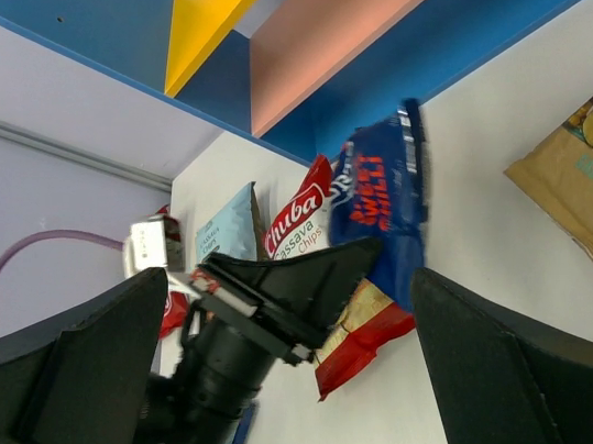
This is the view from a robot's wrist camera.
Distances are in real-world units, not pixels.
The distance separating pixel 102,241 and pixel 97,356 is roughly nine hundred ninety-nine millimetres.
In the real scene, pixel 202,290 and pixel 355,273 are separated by one hundred five millimetres, point to point.
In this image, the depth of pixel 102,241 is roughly one thousand six millimetres.
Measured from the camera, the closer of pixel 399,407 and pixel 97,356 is pixel 97,356.
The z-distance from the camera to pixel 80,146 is one thousand twenty-five millimetres.
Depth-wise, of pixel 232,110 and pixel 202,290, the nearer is pixel 202,290.
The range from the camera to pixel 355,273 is three hundred three millimetres.
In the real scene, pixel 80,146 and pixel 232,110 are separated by six hundred eight millimetres, point to point.
